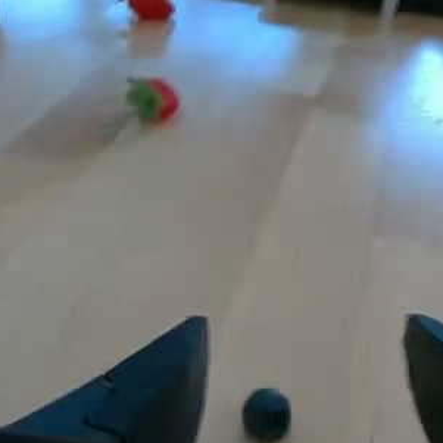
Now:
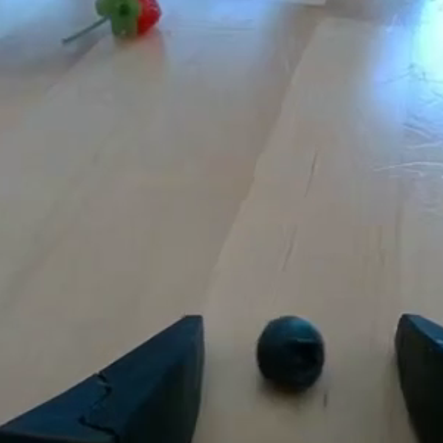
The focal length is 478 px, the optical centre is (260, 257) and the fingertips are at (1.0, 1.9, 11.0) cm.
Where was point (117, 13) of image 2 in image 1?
[143, 104]
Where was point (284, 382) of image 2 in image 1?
[262, 437]
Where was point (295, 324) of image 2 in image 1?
[271, 395]
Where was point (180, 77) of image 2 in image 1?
[194, 161]
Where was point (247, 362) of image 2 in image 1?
[235, 419]
